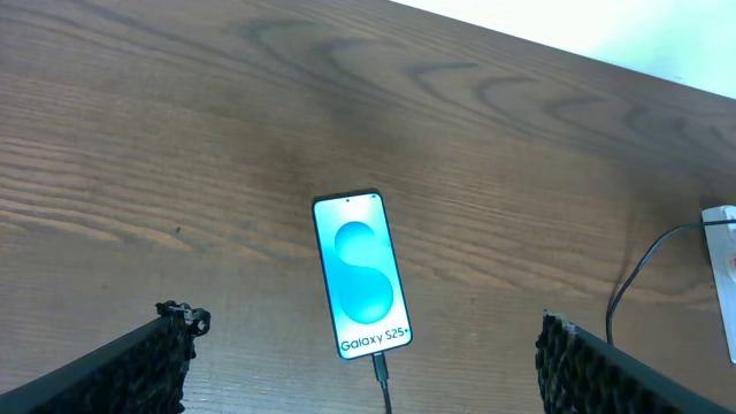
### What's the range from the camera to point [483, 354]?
39.3 cm

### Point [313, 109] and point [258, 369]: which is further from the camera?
point [313, 109]

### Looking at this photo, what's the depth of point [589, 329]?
43.3 cm

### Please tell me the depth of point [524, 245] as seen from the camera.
44.1 cm

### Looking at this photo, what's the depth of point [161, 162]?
36.4 cm

